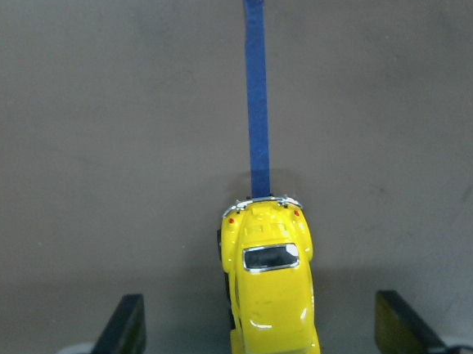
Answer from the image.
> how to center the jaws on the car at column 264, row 236? left or right, up or down, how much
Give it in centimetres.
Right: 0 centimetres / up: 2 centimetres.
> Give me the range from the camera to the car at column 264, row 236. Give it in centimetres.
18 centimetres.
